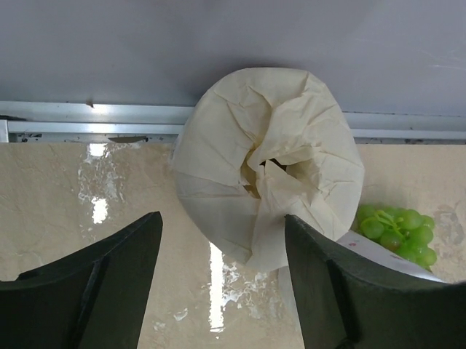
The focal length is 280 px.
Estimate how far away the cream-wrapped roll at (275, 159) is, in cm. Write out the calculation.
True size ≈ 10.5 cm
Endpoints: (185, 207), (347, 123)
Size in the image = √((347 − 185)² + (207 − 123)²) = 182 px
Depth = focal length × true size / size in the image = 280 × 10.5 / 182 = 16.2 cm
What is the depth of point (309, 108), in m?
0.157
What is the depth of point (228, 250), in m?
0.157
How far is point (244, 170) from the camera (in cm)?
16.3
